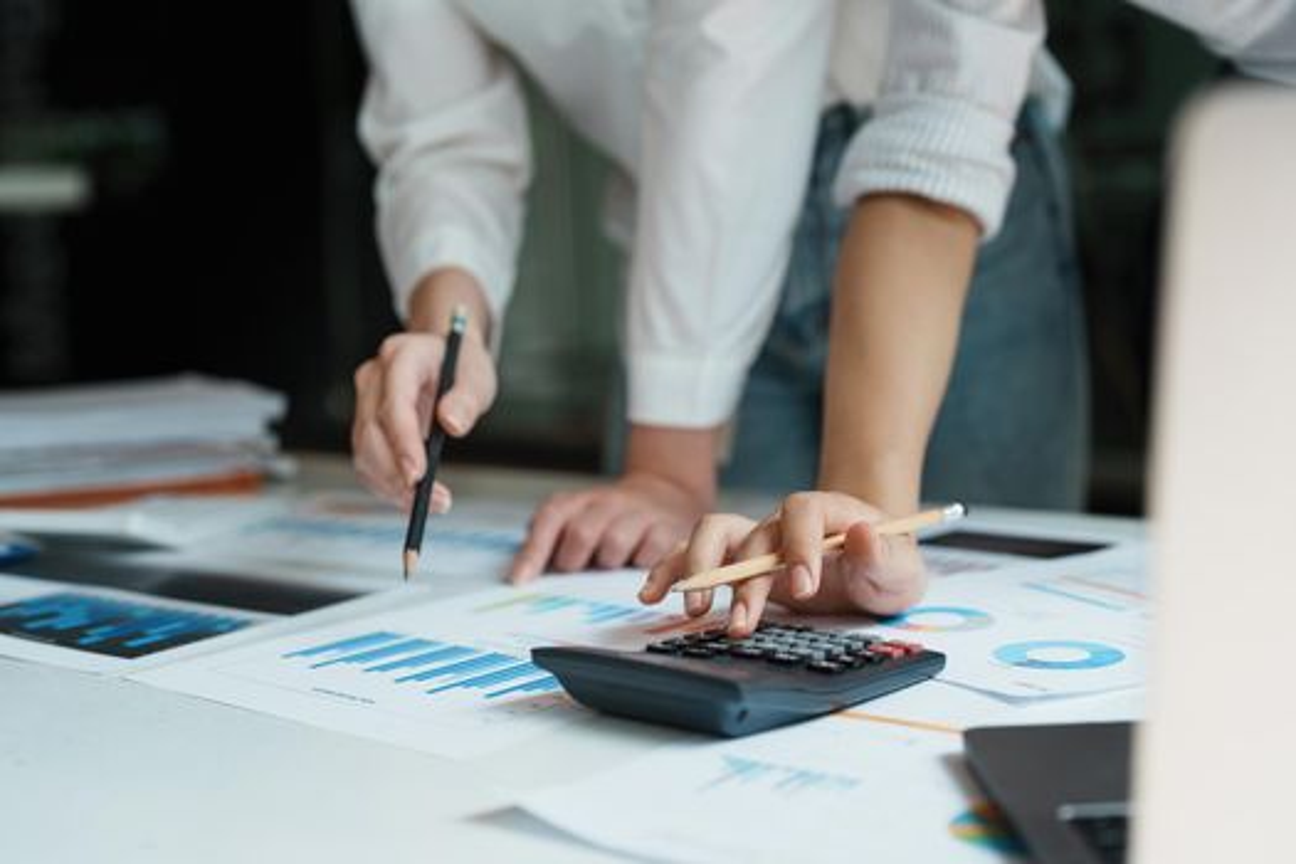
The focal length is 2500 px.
Depth estimate for the document at (435, 665), please. Measure in m.
Answer:
1.25 m.
distance camera the blue jeans at (996, 351)
Measure in m.
Answer:
1.77 m.
what is distance of the shirt cuff at (931, 156) to the camera
Measure in m.
Answer:
1.46 m.
Can you tell how far the spot at (907, 161) is from the camera, in m?
Answer:
1.46 m.
Checking: how far is the black pencil at (433, 443) from my camera right now, in m?
Answer:
1.46 m.
